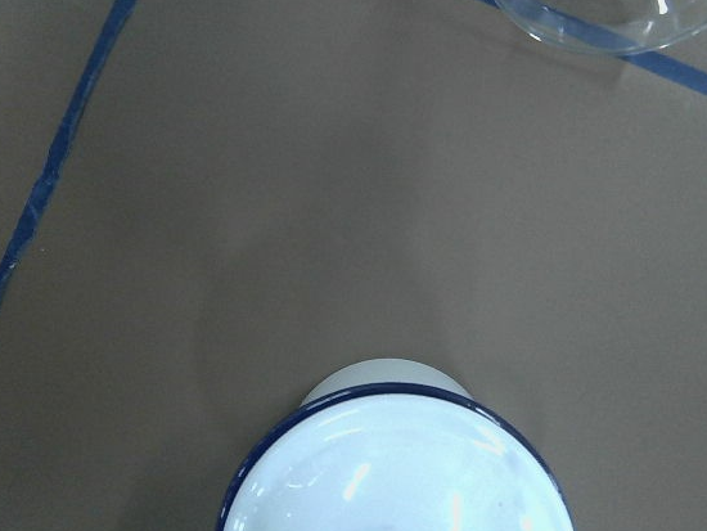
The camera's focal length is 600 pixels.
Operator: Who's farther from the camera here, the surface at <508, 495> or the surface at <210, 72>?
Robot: the surface at <210, 72>
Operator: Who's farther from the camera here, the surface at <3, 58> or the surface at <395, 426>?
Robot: the surface at <3, 58>
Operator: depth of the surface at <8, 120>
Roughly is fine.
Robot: 29 cm
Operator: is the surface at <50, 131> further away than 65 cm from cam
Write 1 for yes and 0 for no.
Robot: 0
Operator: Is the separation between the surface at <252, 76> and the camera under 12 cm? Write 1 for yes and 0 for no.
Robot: 0
